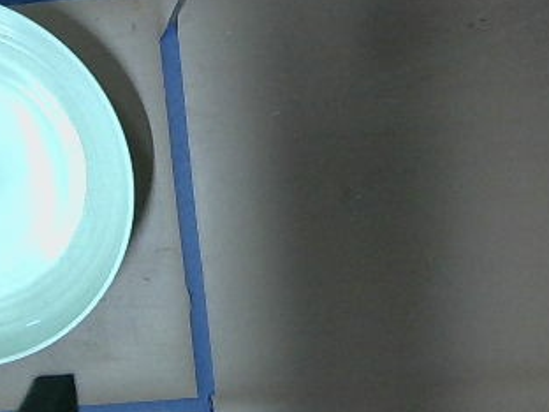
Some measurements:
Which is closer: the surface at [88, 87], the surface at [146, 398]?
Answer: the surface at [88, 87]
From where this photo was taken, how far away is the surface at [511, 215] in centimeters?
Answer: approximately 44.2 centimetres
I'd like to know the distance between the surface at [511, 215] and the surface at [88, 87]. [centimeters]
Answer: approximately 23.2 centimetres
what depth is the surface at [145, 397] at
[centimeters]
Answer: approximately 46.8 centimetres
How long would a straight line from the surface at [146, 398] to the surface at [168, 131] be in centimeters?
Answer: approximately 15.4 centimetres
